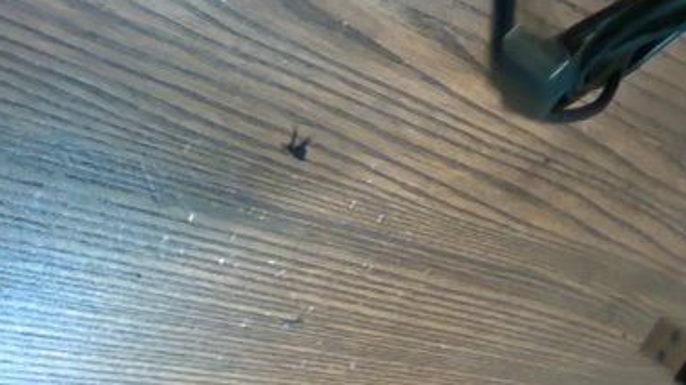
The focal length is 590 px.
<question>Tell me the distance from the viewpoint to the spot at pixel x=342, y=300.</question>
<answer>Approximately 22.4 cm.</answer>
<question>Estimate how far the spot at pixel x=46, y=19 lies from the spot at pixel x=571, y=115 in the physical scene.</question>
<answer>Approximately 17.3 cm.</answer>
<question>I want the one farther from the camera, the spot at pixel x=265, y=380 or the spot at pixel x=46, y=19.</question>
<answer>The spot at pixel x=265, y=380.</answer>
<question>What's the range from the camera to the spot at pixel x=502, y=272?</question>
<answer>Approximately 24.6 cm.</answer>
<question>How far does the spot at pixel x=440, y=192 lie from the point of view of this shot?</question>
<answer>Approximately 21.6 cm.</answer>
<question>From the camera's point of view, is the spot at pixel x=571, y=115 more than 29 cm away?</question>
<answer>Nope.</answer>
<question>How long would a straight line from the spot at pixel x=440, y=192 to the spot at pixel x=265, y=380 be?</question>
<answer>Approximately 9.9 cm.</answer>
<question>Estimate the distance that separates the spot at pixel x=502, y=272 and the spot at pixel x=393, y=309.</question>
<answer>Approximately 5.1 cm.</answer>
